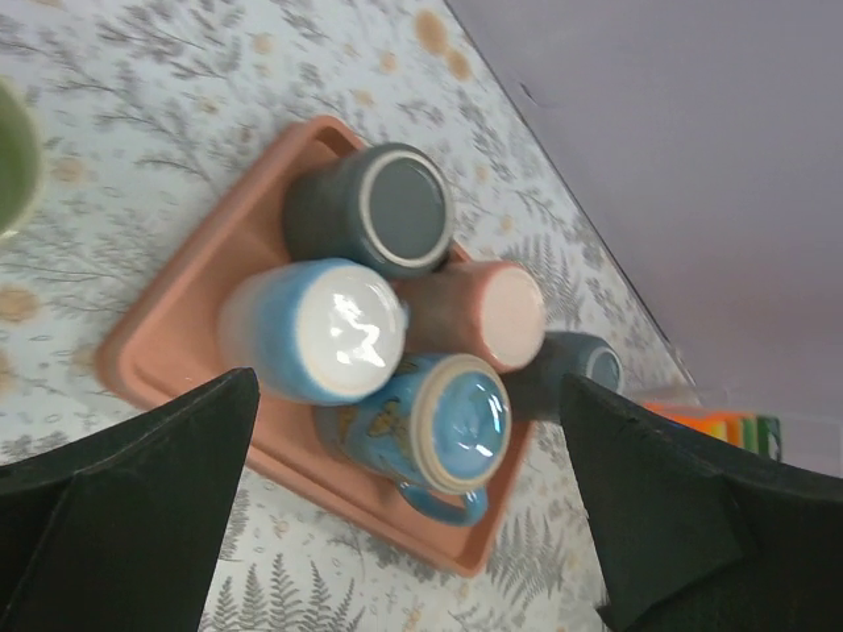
Between the pale green mug at (21, 158) and the dark grey mug at (376, 210), which would max() with key set to pixel x return, the pale green mug at (21, 158) or the dark grey mug at (376, 210)?
=> The dark grey mug.
Would the pale green mug at (21, 158) need a longer hook than the pink mug at (478, 308) to pull it in to the camera?
=> No.
Would it be incorrect to say the pale green mug at (21, 158) sits farther from the lens than the pink mug at (478, 308)?
=> Yes.
Numbering the items starting from the image's right edge, which gets number 1, the dark grey mug at (376, 210) or the pale green mug at (21, 158)?
=> The dark grey mug.
